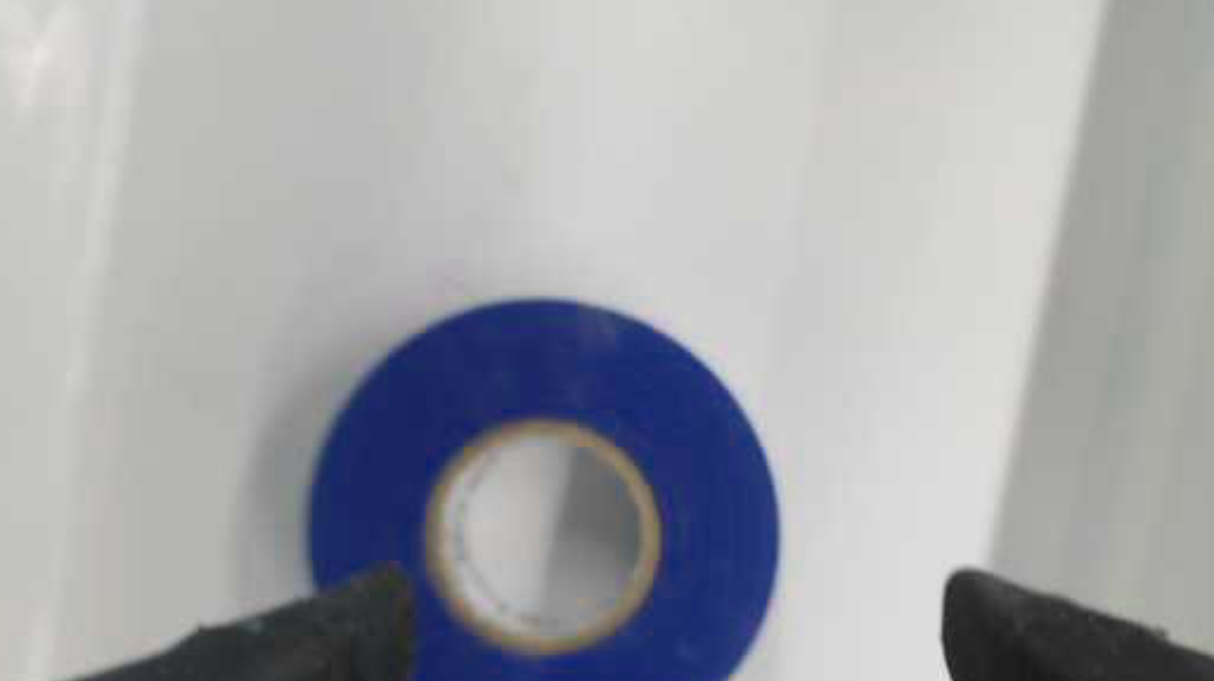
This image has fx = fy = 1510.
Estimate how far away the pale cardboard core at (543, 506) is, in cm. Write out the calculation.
True size ≈ 3.7 cm
Edges: (543, 419), (543, 653)
Size in pixels = 653 - 419 = 234 px
Depth = focal length × true size / size in pixels = 1510 × 3.7 / 234 = 23.9 cm
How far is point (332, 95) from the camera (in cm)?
25.4
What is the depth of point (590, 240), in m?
0.26
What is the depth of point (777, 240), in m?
0.25
